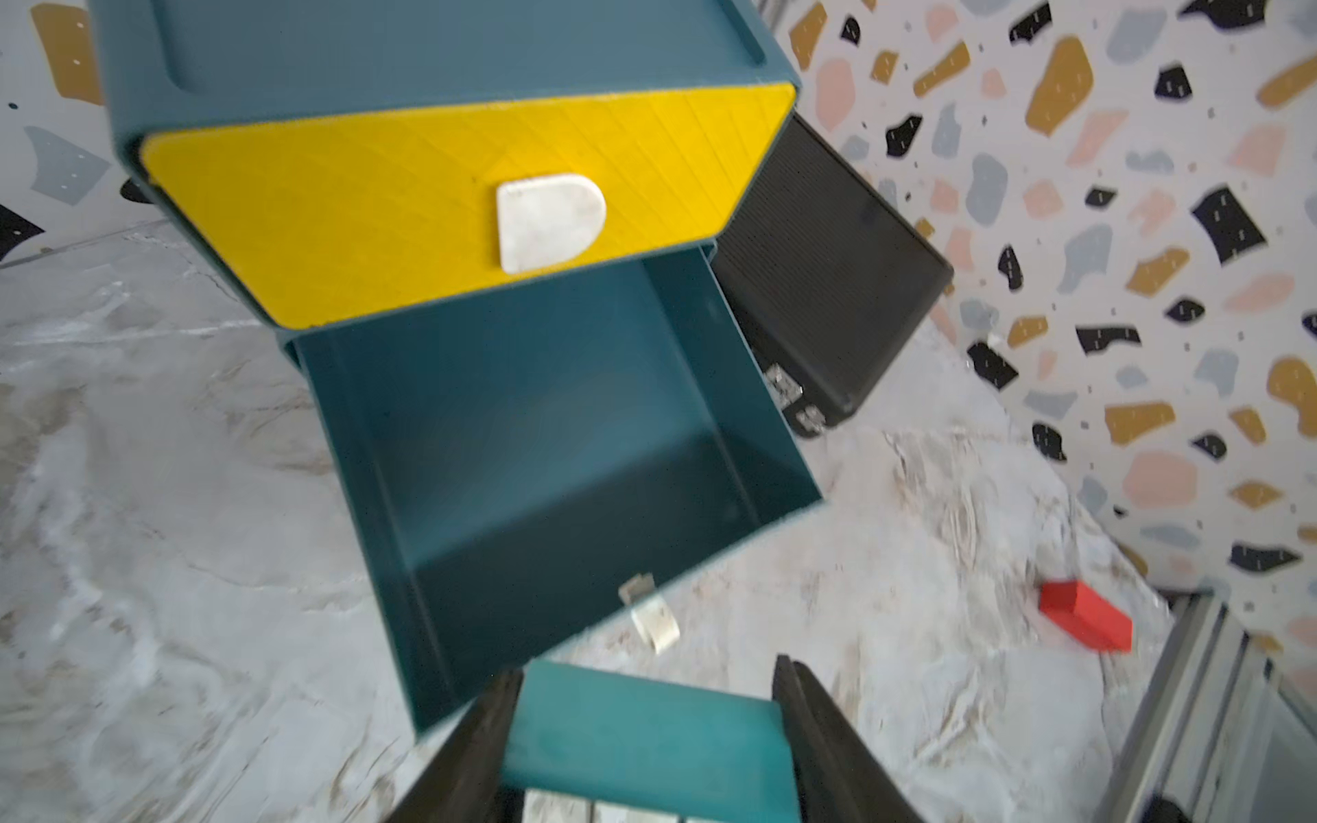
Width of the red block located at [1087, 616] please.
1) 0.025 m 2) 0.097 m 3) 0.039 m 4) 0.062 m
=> 3)
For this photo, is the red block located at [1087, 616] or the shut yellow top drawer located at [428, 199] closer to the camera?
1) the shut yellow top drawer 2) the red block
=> 1)
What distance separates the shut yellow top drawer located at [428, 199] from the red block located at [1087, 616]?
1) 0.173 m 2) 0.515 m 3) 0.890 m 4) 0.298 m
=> 2)
